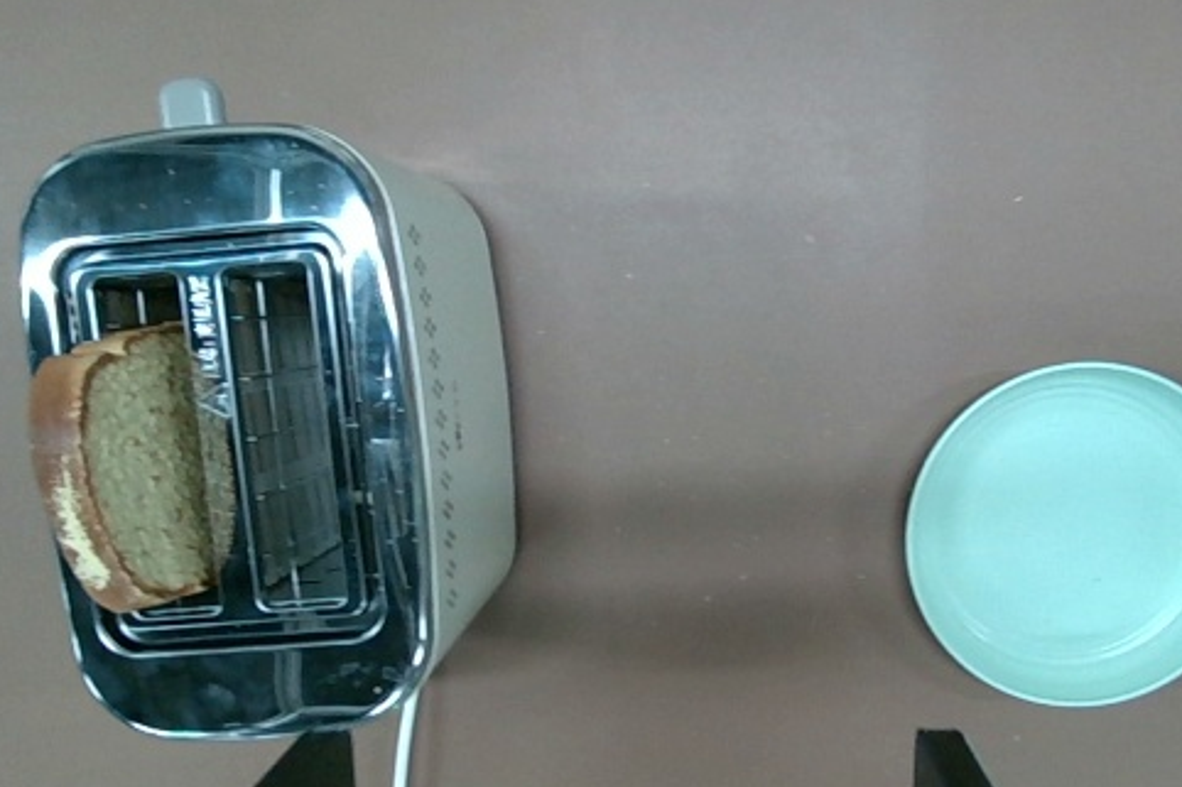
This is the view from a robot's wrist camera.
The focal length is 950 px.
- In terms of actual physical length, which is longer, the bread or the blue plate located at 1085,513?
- The blue plate
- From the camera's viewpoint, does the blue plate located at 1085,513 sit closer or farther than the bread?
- Farther
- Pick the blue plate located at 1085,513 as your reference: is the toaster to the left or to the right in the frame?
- Left
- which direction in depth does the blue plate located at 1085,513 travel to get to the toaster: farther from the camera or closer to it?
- Closer
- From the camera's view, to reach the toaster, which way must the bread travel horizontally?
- Right
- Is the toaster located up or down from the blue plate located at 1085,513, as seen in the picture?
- Up
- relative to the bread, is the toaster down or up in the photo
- Up
